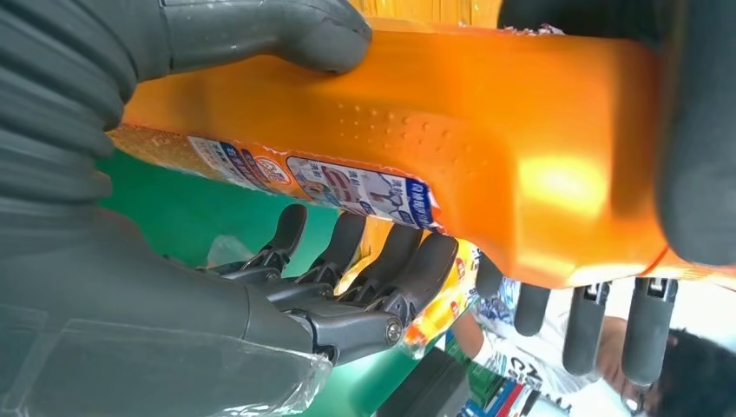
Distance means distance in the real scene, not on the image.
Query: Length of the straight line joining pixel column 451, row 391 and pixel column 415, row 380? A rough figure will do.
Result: 8 cm
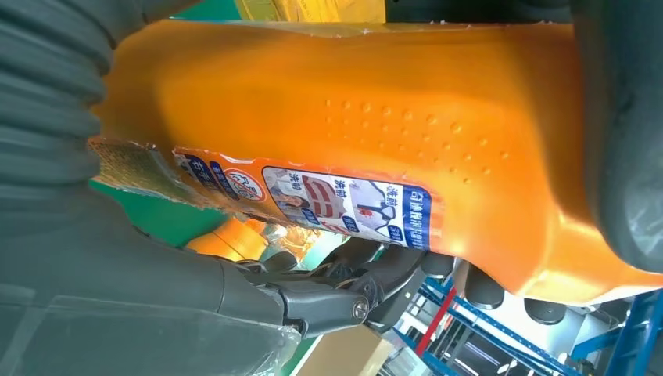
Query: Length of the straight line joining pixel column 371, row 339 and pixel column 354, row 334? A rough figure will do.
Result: 4 cm
